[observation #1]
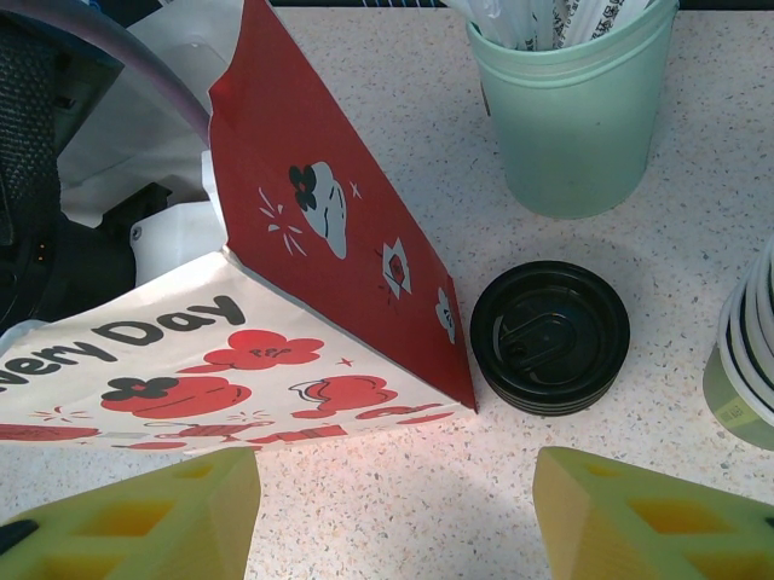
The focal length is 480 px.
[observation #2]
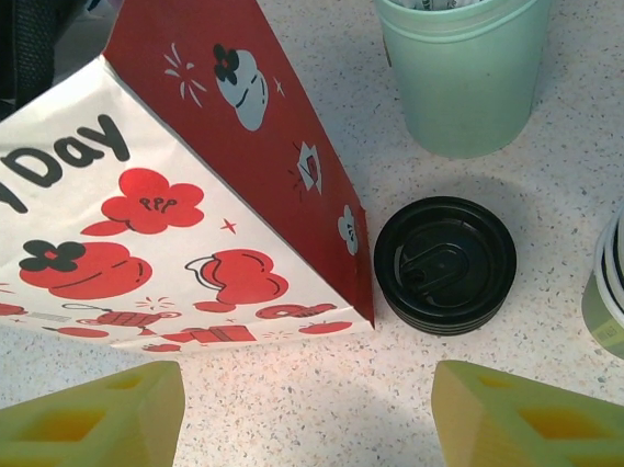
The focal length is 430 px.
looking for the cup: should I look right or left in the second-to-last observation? right
